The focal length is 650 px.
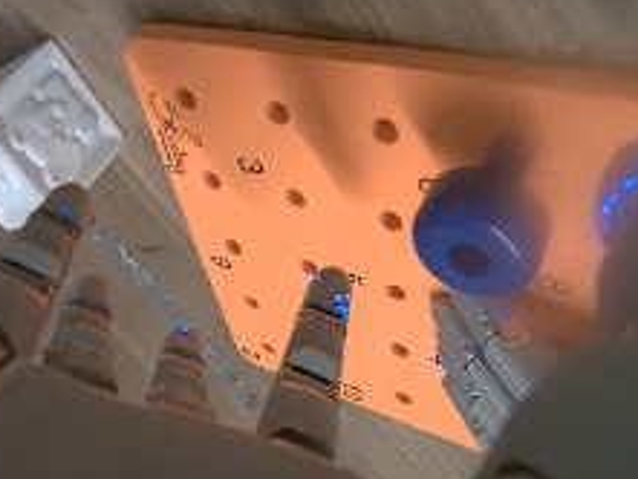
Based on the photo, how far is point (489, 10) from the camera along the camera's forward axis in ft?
0.585

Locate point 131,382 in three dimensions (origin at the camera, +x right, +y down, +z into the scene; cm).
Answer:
(-15.6, 10.8, 51.2)

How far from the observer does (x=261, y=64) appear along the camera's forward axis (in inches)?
8.31

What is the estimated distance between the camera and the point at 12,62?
0.268 meters

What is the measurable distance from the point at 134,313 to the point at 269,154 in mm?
222

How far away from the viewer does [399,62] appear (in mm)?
191

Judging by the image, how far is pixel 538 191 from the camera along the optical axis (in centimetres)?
19.9

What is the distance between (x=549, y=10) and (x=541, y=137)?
31 mm

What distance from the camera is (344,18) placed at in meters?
0.198

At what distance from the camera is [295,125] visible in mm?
223

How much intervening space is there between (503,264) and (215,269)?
0.178 m

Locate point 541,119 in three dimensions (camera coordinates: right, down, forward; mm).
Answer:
(58, -30, 182)

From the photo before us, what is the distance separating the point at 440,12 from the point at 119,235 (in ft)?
0.757

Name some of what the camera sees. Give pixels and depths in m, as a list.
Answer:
- blue peg toy (477,229): 0.162 m

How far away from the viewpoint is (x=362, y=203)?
23.7 cm
